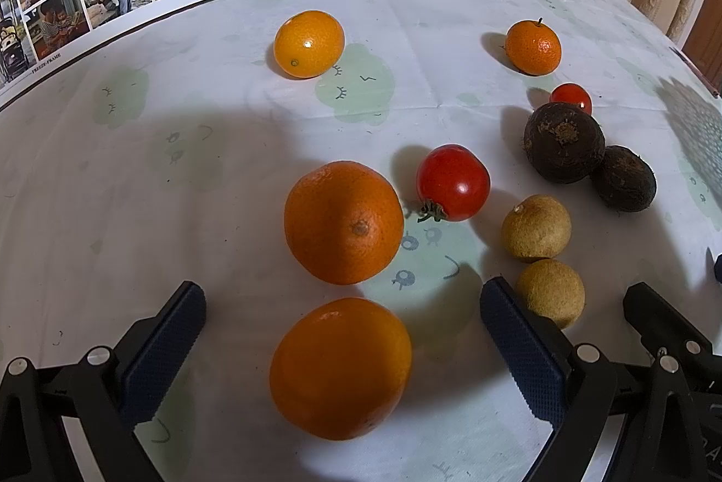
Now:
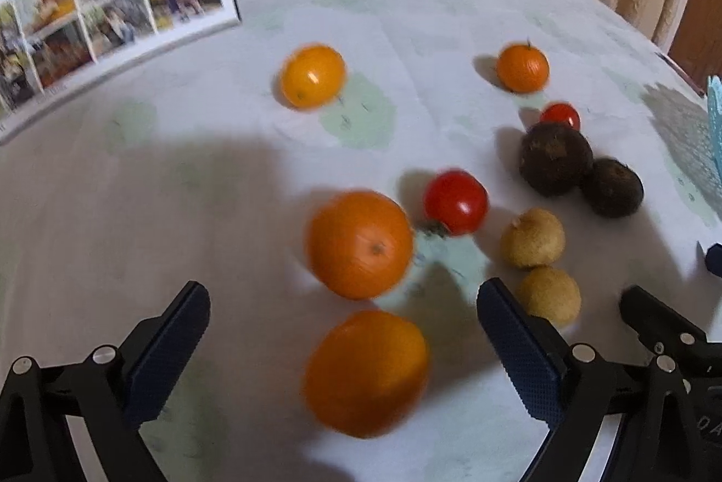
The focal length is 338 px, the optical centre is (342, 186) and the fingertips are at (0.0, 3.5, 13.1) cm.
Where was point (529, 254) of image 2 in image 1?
[530, 244]
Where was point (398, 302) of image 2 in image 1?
[384, 289]
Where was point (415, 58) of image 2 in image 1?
[420, 32]
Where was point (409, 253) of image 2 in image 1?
[398, 236]
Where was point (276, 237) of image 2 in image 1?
[258, 212]
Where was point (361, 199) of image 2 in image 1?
[346, 173]
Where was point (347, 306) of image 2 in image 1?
[326, 291]
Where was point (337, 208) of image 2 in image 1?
[319, 181]
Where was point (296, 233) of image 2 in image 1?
[278, 208]
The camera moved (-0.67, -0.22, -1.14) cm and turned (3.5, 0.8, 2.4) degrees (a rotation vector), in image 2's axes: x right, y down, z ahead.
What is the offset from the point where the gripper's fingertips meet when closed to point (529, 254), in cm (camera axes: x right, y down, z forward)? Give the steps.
In image 1: (530, 244)
Lens distortion: too large to triangulate
Depth ≈ 11.5 cm
Right of the camera ≈ 7.3 cm
Down from the camera ≈ 2.6 cm
Offset = (right, down, depth) - fingertips = (7.3, 2.6, 11.5) - (0.0, 3.5, 13.1) = (7.3, -0.9, -1.6) cm
Between the fingers? no
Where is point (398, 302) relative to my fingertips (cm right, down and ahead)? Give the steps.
In image 1: (384, 289)
Lens distortion: too large to triangulate
Depth ≈ 12.4 cm
Right of the camera ≈ 2.2 cm
Down from the camera ≈ 4.5 cm
Offset = (right, down, depth) - fingertips = (2.2, 4.5, 12.4) - (0.0, 3.5, 13.1) = (2.2, 1.0, -0.7) cm
Between the fingers? maybe
